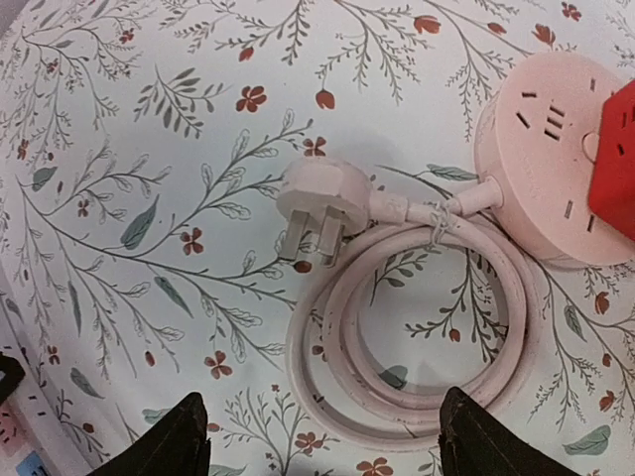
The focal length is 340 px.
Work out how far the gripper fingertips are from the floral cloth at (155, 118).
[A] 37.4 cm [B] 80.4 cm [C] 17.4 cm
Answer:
[C] 17.4 cm
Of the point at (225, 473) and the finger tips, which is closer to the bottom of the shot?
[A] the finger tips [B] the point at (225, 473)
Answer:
[B] the point at (225, 473)
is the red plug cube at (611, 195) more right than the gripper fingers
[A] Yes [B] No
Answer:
[A] Yes
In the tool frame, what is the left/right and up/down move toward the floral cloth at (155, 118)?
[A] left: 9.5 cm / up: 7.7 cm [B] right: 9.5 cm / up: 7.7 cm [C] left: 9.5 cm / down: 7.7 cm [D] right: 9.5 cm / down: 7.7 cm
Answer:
[A] left: 9.5 cm / up: 7.7 cm
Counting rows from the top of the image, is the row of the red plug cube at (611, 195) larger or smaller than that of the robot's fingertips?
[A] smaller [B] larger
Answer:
[A] smaller
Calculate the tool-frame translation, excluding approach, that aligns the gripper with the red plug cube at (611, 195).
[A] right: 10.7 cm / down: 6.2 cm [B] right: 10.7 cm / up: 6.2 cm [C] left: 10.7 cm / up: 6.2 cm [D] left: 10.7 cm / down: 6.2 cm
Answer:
[B] right: 10.7 cm / up: 6.2 cm
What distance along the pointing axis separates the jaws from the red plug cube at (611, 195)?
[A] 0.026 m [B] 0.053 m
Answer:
[A] 0.026 m
